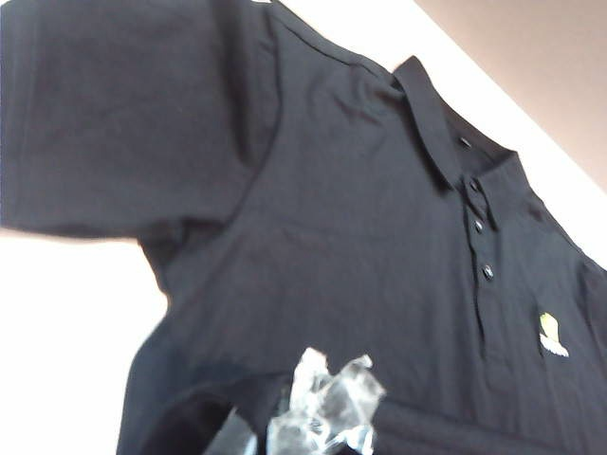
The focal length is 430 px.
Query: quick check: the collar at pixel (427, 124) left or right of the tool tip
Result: right
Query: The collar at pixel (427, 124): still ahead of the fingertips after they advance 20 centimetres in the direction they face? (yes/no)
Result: Yes
